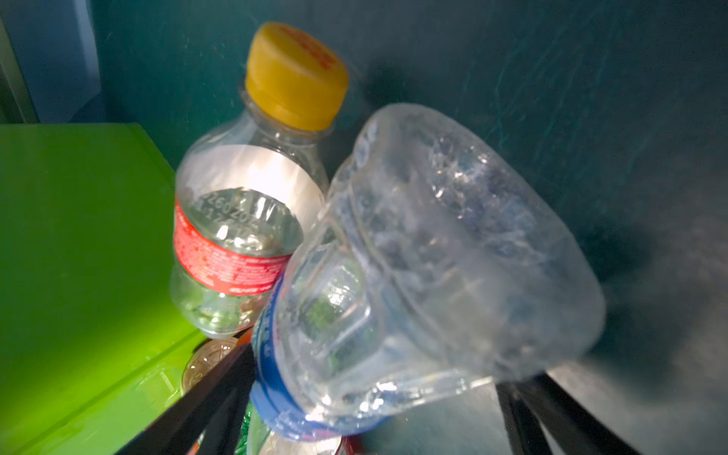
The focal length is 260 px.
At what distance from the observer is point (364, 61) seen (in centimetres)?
10.3

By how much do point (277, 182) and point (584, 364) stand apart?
120 mm

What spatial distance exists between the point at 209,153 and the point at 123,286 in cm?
15.6

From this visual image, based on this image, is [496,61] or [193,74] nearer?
[496,61]

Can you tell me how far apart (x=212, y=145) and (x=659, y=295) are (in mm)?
145

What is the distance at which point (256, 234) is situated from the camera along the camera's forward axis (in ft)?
0.313

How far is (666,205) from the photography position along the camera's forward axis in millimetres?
65

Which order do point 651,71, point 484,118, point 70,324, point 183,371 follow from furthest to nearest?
point 183,371, point 70,324, point 484,118, point 651,71

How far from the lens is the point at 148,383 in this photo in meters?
0.199

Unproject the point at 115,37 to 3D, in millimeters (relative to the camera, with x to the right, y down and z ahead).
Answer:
(-247, -158, 253)

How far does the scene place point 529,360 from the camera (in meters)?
0.075

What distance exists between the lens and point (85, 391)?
6.08 inches

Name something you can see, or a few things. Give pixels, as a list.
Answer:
- blurred blue-labelled bottle (433, 243)

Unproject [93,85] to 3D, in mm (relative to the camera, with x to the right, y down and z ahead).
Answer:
(-345, -145, 323)

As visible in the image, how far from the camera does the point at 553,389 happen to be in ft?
0.218

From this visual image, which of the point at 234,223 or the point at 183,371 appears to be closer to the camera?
the point at 234,223

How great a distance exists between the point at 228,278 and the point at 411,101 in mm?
96

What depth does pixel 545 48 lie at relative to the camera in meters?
0.070
